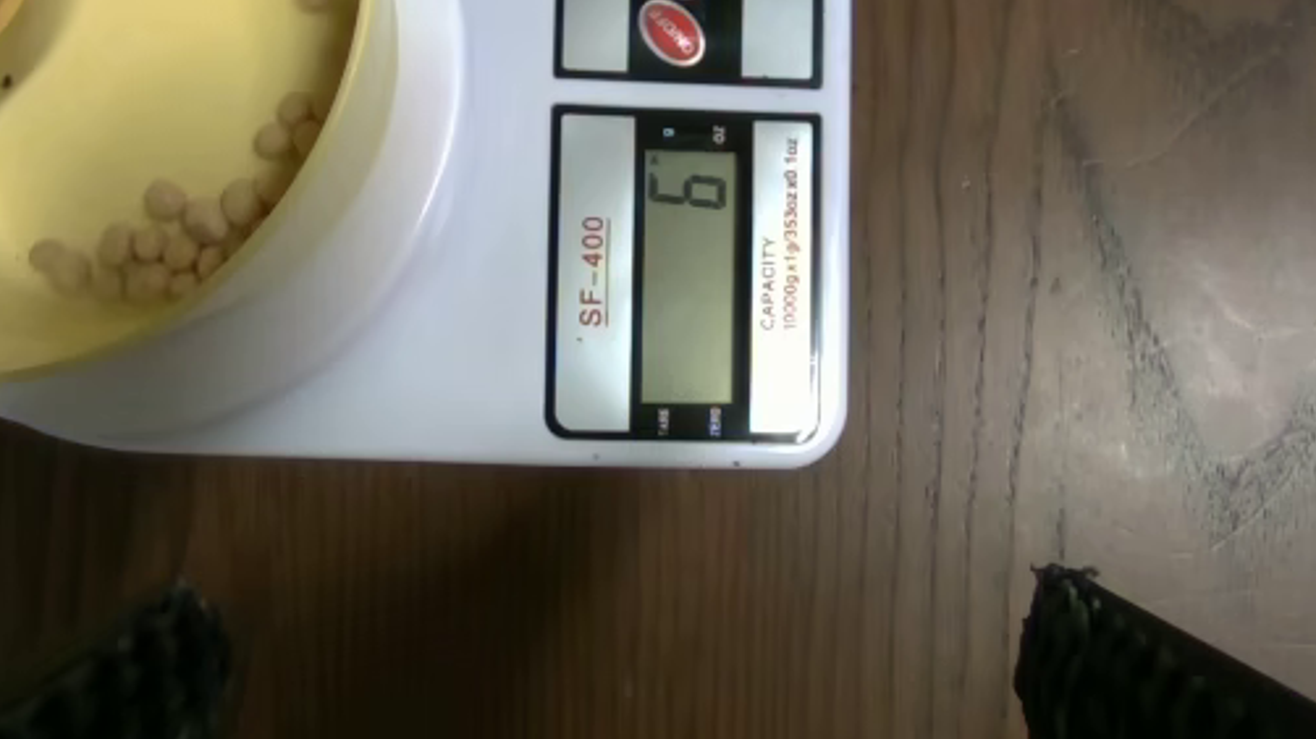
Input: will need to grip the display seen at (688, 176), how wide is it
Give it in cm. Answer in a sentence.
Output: The real-world width of the display seen at (688, 176) is close to 1.9 centimetres.
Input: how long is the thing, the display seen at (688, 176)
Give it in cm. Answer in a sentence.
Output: The object referred to as the display seen at (688, 176) is roughly 5.1 centimetres long.
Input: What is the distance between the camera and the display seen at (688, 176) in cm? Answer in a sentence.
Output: The display seen at (688, 176) has a depth from the camera of 17.6 centimetres.
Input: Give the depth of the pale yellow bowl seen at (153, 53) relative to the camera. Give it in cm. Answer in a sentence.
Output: The distance from the camera to the pale yellow bowl seen at (153, 53) comes out to 15.6 centimetres.
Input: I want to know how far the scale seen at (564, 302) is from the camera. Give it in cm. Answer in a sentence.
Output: From where the picture was taken, the scale seen at (564, 302) is about 17.4 centimetres away.
